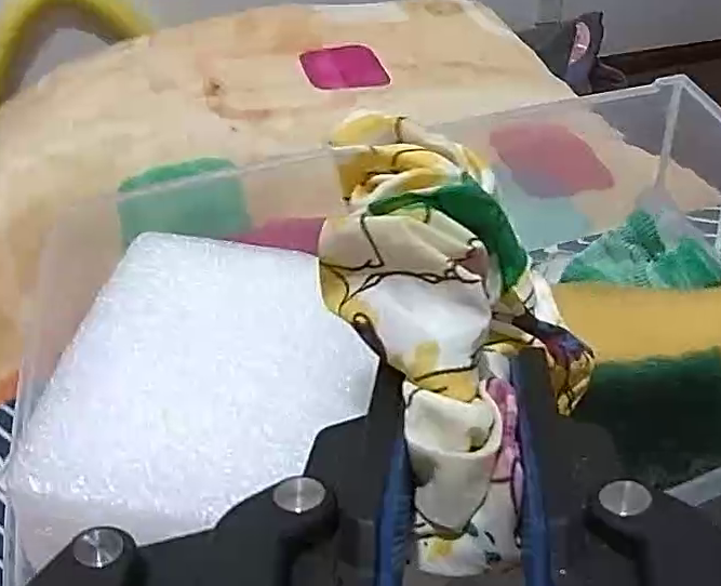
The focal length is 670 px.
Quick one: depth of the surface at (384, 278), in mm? approx. 110 millimeters
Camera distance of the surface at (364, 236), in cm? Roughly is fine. approx. 11 centimeters
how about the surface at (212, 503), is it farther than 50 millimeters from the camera yes
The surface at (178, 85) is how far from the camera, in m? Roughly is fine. approx. 0.64 meters
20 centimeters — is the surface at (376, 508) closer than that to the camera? yes
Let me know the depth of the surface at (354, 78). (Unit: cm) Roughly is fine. approx. 69 centimeters
